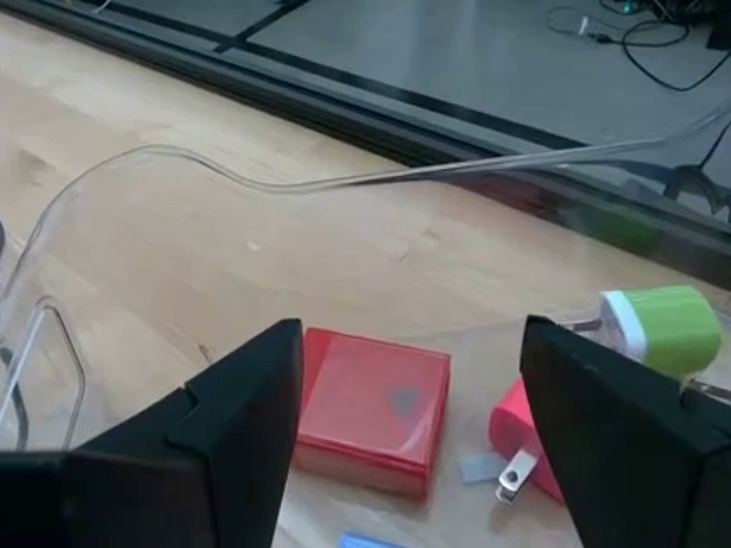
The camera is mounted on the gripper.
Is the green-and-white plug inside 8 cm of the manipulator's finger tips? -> No.
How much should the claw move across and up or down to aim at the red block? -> 0.6 cm left; 6.1 cm down.
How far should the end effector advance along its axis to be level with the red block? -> 5.6 cm.
